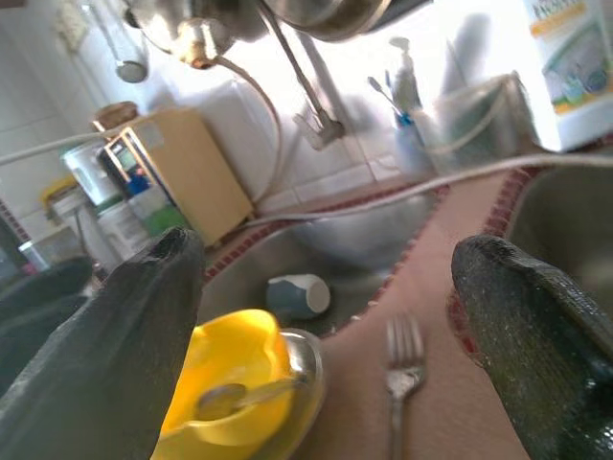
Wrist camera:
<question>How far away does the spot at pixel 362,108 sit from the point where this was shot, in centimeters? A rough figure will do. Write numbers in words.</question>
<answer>sixty-one centimetres</answer>
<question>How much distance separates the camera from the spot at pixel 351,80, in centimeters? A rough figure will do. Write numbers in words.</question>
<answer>sixty centimetres</answer>
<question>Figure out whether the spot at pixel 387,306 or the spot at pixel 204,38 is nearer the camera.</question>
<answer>the spot at pixel 387,306</answer>
